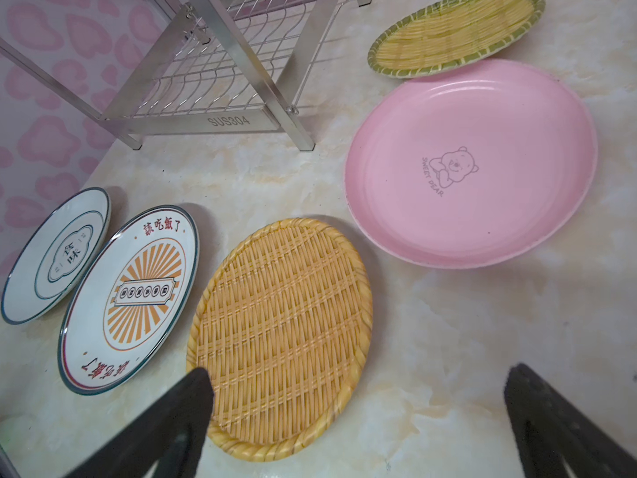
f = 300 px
Lateral offset direction of the pink plate at column 472, row 163 relative to the TCP: left or right?
A: left
B: right
Answer: B
Checking alignment with the yellow woven plate at column 279, row 329: does the arm go left or right?
A: left
B: right
Answer: A
how far till the fingertips are even with the yellow woven plate at column 279, row 329
A: 0.45m
B: 0.24m
C: 0.86m
D: 0.13m
Answer: D
How far must I push the gripper forward so the fingertips line up with the pink plate at column 472, row 163?
A: 0.14m
B: 0.20m
C: 0.10m
Answer: B
